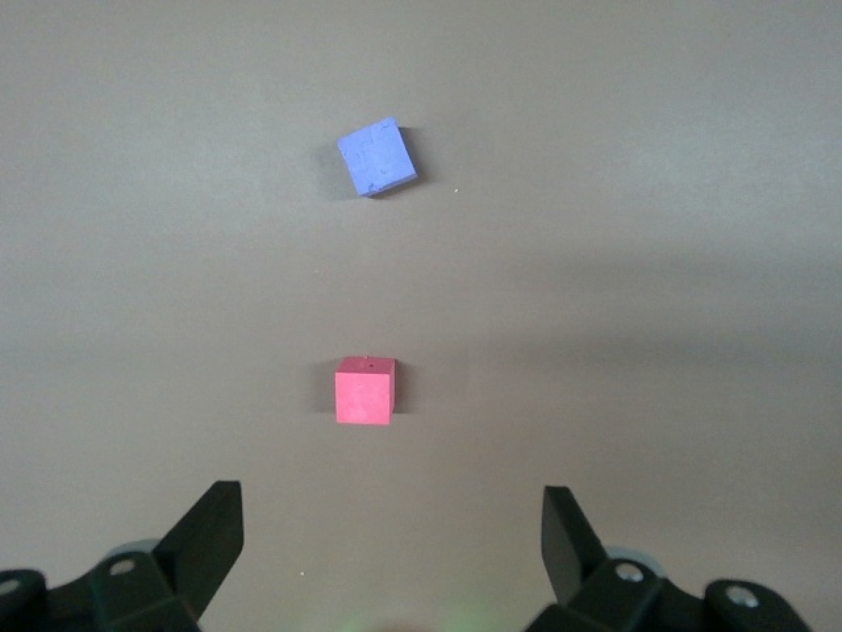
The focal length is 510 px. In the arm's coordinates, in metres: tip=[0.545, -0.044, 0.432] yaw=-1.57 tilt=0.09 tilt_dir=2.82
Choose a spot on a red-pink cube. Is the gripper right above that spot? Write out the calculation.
Red-pink cube: pixel (366, 391)
Where the gripper would land: (427, 310)
Gap right in the picture ≈ -0.066 m
Gap up in the picture ≈ -0.079 m
Picture right, in the arm's axes = (cos(yaw), sin(yaw)) = (cos(-1.57), sin(-1.57)) = (0.001, -1.000)
Picture up, in the arm's axes = (-sin(yaw), cos(yaw)) = (1.000, 0.001)
Move = gap right · picture right + gap up · picture up = -0.066 · (0.001, -1.000) + (-0.079) · (1.000, 0.001) = (-0.079, 0.066) m
Goal = tip + move = (0.545, -0.044) + (-0.079, 0.066) = (0.466, 0.022) m
Distance to move = √((-0.079)² + 0.066²) = 0.103 m
Lined up (within 0.02 m)? 0.103 ≥ 0.02, so no
